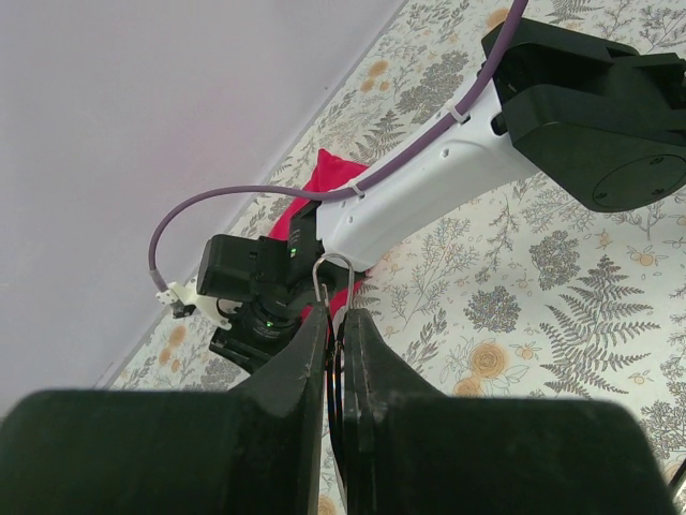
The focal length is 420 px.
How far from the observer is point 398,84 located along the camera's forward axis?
732 mm

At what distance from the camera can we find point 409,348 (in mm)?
514

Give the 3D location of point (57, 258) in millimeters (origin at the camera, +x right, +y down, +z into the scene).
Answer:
(-450, -8, 644)

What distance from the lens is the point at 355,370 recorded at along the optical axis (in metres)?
0.088

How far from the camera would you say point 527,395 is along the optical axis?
1.408ft

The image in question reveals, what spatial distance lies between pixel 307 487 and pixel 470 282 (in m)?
0.474

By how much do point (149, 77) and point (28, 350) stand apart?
482mm

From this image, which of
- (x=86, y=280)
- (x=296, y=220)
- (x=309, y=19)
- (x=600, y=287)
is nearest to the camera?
(x=296, y=220)

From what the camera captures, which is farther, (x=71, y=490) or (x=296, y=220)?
(x=296, y=220)

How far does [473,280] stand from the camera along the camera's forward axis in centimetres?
51.1

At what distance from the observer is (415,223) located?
320 millimetres

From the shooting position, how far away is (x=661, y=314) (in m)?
0.401

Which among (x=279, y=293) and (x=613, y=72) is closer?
(x=613, y=72)

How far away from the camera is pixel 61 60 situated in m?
0.543

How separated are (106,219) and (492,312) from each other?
599 mm

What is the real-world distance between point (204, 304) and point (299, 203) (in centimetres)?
29.7

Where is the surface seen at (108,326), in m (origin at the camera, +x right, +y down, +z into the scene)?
(-0.431, 0.115, 0.752)

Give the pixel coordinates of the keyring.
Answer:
(319, 281)
